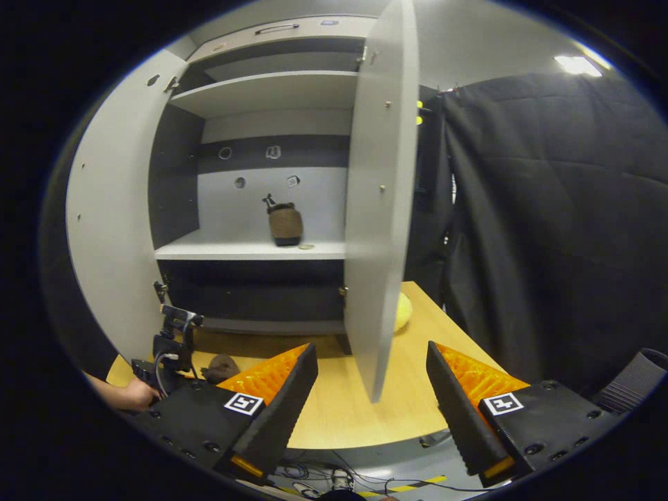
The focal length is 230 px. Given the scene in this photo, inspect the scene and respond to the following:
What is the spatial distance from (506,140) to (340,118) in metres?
0.700

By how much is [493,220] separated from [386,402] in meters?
0.885

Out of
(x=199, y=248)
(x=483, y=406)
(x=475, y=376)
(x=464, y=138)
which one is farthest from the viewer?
(x=464, y=138)

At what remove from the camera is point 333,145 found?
626 mm

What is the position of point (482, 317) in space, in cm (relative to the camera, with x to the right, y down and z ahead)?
(68.9, 36.5, 82.2)

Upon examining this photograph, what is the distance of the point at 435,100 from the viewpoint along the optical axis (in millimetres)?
938

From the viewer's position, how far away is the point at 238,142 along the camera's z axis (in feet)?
1.947

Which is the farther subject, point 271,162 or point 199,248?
point 271,162

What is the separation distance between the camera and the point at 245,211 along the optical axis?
2.198 feet

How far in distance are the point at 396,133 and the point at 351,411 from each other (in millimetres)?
522

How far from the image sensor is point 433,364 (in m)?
0.112

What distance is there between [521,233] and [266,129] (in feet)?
3.339

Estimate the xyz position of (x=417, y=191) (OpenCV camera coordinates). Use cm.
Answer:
(41.2, -34.4, 102.2)

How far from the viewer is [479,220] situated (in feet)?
2.729

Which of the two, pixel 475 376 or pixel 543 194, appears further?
pixel 543 194

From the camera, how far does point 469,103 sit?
0.742 metres

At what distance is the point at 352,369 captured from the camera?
47.2 cm

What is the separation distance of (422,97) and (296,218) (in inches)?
46.84

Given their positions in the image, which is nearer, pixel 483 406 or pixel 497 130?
pixel 483 406

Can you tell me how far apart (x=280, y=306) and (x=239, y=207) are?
0.377m

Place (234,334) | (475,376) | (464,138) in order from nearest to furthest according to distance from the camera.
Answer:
(475,376) < (234,334) < (464,138)

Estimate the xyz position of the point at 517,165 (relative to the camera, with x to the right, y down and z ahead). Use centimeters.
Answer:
(70.5, -39.9, 58.7)

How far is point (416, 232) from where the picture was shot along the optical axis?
1.061m
